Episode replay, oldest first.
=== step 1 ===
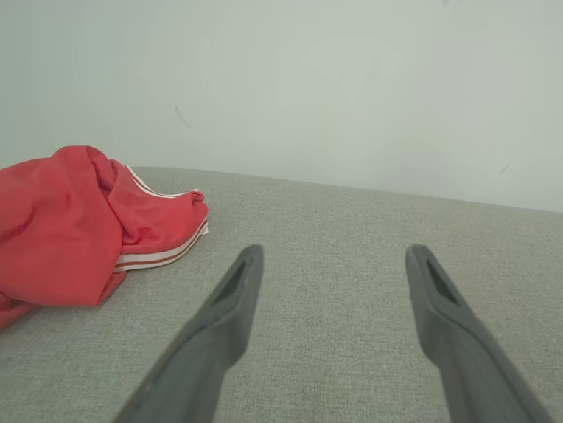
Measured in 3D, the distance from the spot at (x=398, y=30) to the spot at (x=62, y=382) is 55.2 cm.
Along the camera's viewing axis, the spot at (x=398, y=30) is 51.1 cm out.
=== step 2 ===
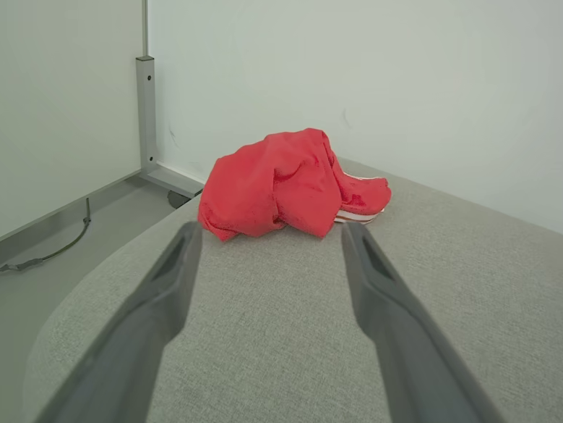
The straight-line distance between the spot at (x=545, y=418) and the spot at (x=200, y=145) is 81.1 cm.
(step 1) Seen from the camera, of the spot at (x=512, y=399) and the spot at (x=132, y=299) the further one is the spot at (x=132, y=299).
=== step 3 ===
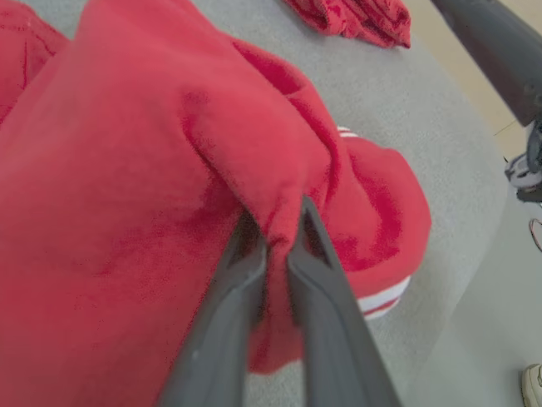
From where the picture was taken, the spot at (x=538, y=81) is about 15.1 cm away.
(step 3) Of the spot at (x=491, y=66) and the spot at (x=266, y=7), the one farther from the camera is the spot at (x=266, y=7).
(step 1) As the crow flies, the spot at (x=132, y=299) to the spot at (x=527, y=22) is 61.2 cm.
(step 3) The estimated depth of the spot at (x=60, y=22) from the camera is 23.0 cm.
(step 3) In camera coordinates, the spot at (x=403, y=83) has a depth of 44.0 cm.
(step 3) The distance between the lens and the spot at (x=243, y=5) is 34.6 cm.
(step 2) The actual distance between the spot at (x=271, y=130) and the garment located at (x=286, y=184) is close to 45.6 cm.
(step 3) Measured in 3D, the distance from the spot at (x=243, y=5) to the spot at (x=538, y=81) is 26.7 cm.
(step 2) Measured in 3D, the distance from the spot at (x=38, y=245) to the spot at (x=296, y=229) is 68.7 cm.
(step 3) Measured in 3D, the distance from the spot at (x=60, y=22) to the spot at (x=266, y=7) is 19.6 cm.
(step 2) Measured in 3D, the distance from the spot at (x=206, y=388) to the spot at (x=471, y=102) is 60.8 cm.
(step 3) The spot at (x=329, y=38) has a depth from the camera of 39.7 cm.
